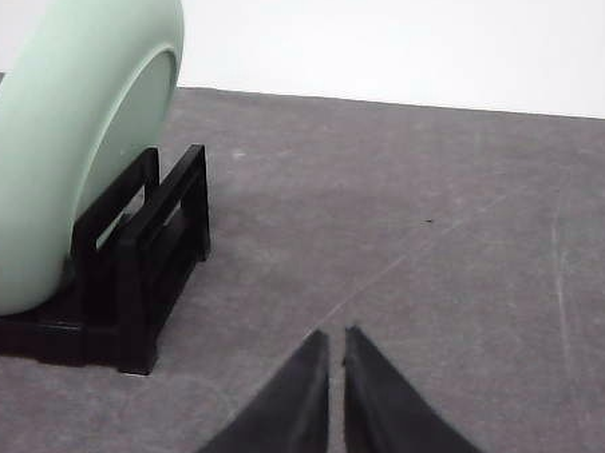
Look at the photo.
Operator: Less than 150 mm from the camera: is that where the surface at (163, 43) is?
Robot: no
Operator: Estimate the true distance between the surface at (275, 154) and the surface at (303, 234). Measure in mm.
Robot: about 143 mm
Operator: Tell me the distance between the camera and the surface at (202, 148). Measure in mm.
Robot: about 370 mm
